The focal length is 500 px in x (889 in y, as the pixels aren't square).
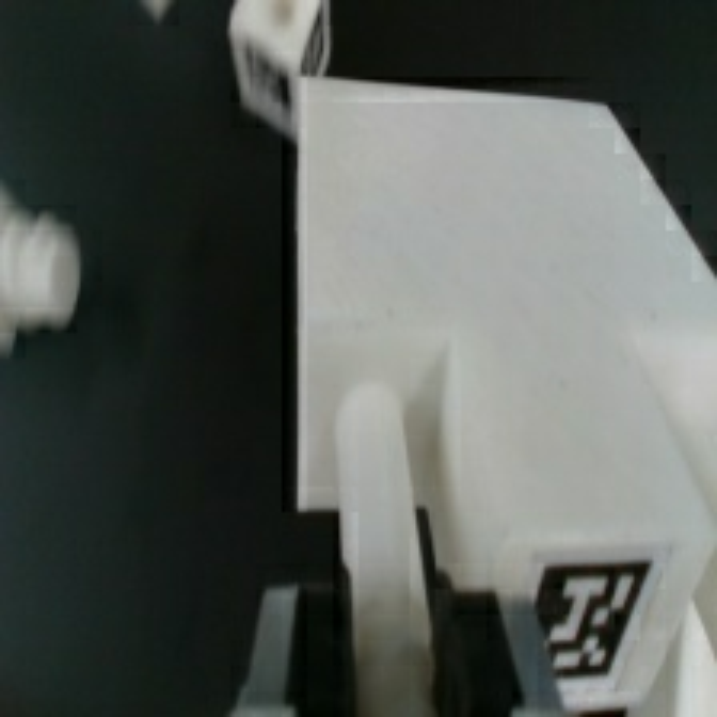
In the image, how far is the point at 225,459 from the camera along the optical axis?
0.653 ft

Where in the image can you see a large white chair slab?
(481, 289)

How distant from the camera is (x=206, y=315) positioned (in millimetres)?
208

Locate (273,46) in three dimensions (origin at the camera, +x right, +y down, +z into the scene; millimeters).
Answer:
(-36, -69, 202)

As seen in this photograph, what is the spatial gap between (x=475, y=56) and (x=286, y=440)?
13.1cm

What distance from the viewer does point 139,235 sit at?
0.699ft

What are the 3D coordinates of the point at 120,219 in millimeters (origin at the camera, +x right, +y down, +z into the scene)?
(-103, -32, 214)

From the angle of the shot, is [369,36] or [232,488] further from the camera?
[369,36]

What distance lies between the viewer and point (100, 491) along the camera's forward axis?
0.196 m

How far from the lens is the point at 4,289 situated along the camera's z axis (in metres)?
0.198

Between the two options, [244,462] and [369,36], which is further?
[369,36]

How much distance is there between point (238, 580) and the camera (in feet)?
0.631

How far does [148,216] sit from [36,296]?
0.147 ft

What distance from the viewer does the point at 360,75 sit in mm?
230

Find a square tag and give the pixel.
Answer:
[596,612]

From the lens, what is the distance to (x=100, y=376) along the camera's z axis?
203 millimetres

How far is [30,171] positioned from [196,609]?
12.9 centimetres

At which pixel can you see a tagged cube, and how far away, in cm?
(283, 40), 20.1 cm

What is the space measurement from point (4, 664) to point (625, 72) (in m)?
0.292
